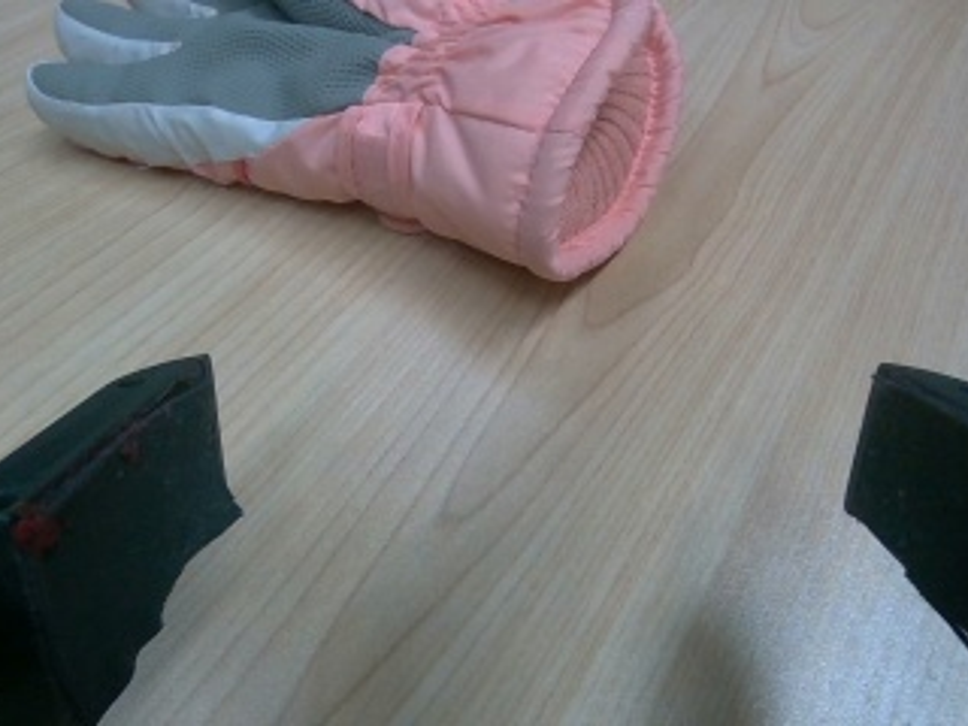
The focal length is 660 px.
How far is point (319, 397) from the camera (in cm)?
14.7
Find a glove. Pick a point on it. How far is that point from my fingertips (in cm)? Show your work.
Where the fingertips would meet: pixel (530, 407), depth ~ 11.4 cm
Glove: pixel (476, 113), depth ~ 14.4 cm
Ahead = object depth - fingertip depth = 14.4 - 11.4 = 3.0 cm
Right of the fingertips ~ -0.9 cm
Down from the fingertips ~ -6.3 cm
Distance = sqrt(ahead**2 + right**2 + down**2) = sqrt(3.0**2 + (-0.9)**2 + (-6.3)**2) = 7.0 cm
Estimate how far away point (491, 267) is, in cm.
17.1
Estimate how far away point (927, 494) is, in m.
0.077
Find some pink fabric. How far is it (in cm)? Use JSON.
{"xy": [500, 146], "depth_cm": 14.1}
